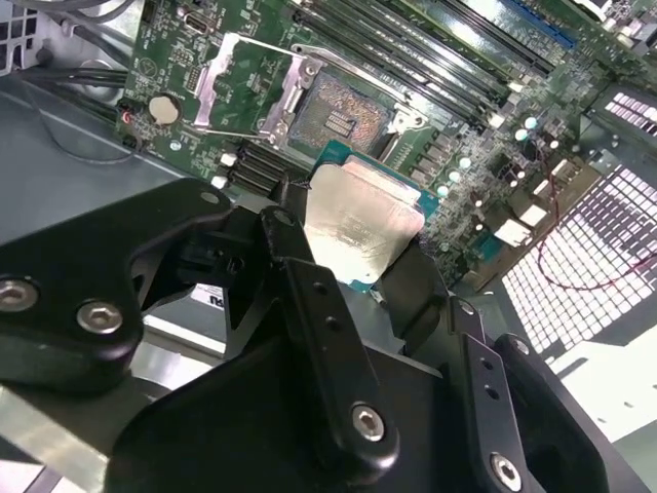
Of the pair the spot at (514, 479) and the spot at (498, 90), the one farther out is the spot at (498, 90).
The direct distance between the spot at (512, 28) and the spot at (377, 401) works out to 266 millimeters.
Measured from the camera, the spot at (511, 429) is 76 millimeters away.
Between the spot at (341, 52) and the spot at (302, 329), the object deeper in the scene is the spot at (341, 52).
